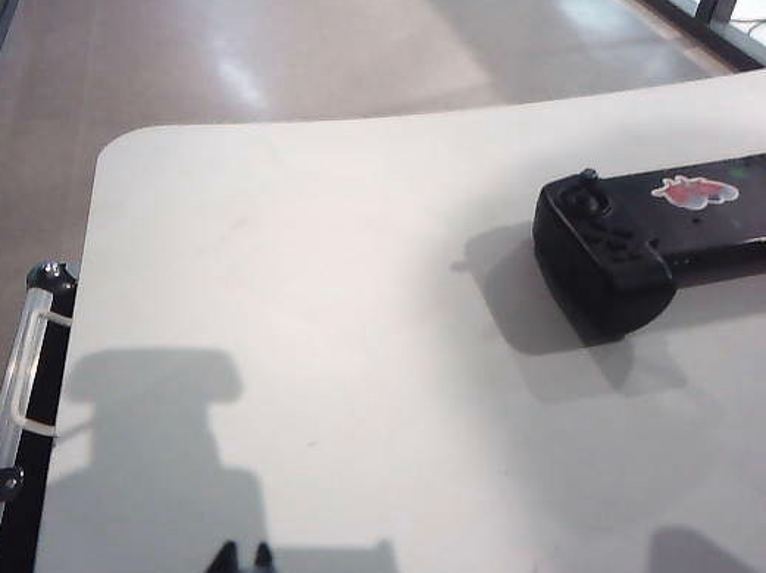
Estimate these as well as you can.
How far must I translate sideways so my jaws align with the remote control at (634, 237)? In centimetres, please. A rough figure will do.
right by 19 centimetres
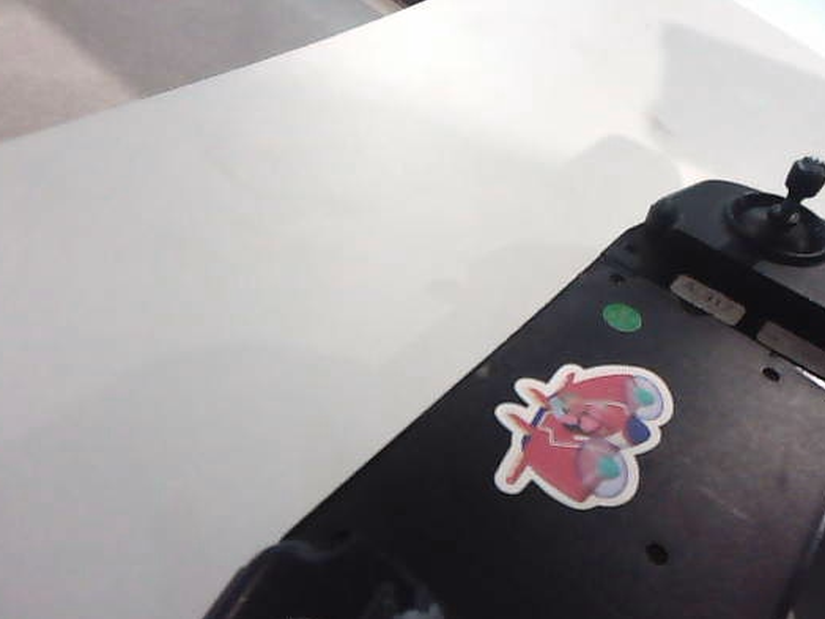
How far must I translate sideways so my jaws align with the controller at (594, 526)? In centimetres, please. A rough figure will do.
right by 3 centimetres
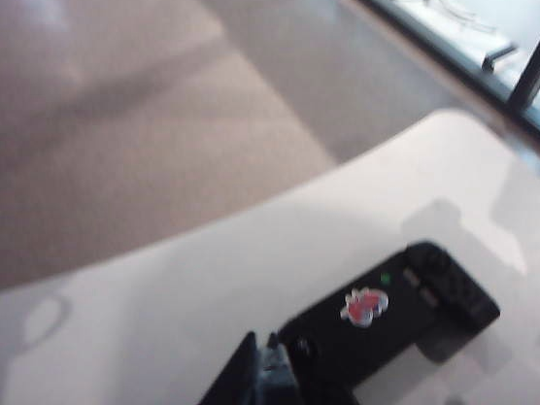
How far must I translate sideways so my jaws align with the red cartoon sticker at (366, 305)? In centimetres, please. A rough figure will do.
right by 7 centimetres
